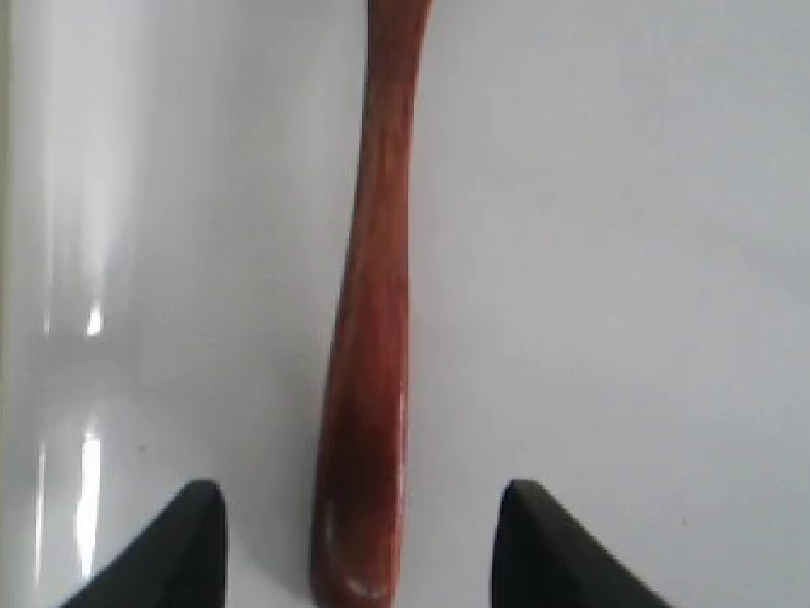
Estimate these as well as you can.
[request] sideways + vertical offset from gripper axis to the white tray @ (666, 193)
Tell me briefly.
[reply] It's 53 mm right and 41 mm up.
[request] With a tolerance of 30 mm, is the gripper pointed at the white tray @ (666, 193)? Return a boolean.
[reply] False
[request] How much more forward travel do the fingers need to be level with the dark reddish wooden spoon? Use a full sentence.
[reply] Only counting the approach direction, the dark reddish wooden spoon is forward of the fingertip plane by 28 mm.
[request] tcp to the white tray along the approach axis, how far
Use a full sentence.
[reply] The forward offset of the white tray from the gripper's fingertips along the gripper's axis is 43 mm.
